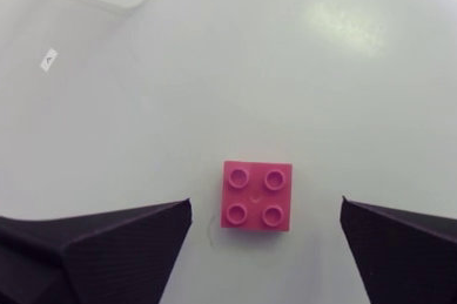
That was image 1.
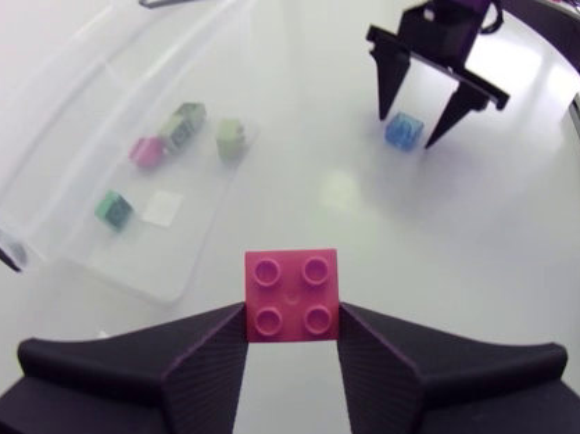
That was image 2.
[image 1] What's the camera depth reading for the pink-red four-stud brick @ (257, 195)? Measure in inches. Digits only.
4.7
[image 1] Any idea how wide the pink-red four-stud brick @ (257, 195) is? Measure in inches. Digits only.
1.2
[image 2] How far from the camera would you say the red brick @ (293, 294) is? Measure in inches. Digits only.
4.3
